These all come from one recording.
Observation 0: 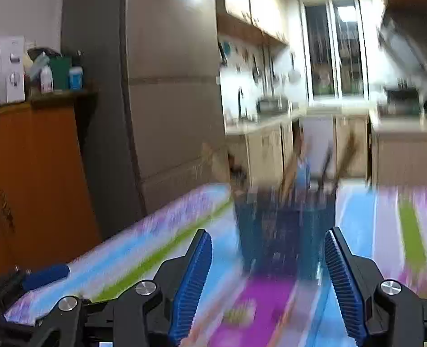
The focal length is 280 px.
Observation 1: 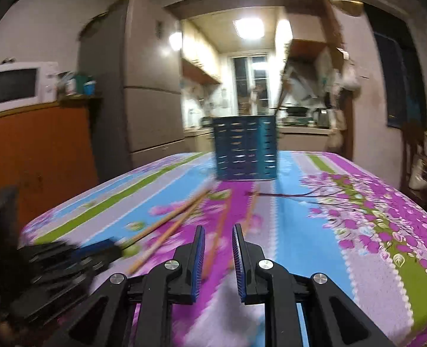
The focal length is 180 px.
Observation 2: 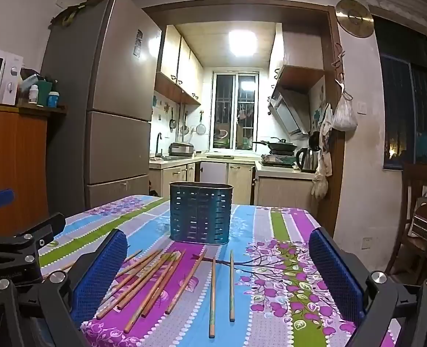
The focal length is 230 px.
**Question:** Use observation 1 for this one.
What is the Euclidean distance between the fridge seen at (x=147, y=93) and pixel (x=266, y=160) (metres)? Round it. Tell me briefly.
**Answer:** That's roughly 0.9 meters.

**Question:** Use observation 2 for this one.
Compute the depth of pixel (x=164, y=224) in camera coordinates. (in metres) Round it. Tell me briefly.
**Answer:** Approximately 0.6 meters.

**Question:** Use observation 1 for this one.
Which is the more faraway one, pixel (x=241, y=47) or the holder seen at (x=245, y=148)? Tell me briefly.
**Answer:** Pixel (x=241, y=47) sits farther back.

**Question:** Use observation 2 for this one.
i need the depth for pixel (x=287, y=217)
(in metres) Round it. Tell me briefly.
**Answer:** Pixel (x=287, y=217) sits about 0.8 meters away.

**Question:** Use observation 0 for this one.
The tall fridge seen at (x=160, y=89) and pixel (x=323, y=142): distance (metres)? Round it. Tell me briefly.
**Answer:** It's about 2.3 meters.

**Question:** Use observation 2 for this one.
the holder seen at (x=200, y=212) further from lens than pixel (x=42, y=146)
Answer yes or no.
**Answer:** no

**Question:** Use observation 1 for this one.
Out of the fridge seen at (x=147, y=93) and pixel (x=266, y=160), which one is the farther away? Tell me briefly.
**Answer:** Looks like the fridge seen at (x=147, y=93).

